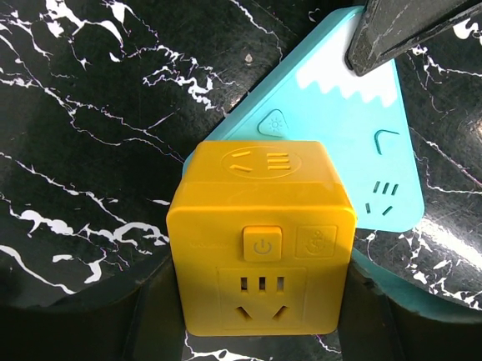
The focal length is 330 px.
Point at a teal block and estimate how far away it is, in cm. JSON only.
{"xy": [367, 159], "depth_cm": 18.3}
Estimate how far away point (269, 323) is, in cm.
12.1
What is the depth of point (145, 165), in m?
0.195
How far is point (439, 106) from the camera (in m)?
0.228
